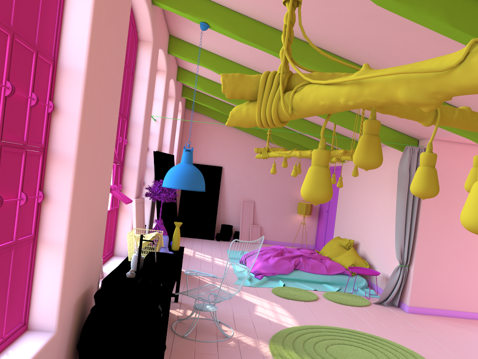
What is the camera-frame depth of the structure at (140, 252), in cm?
427.1
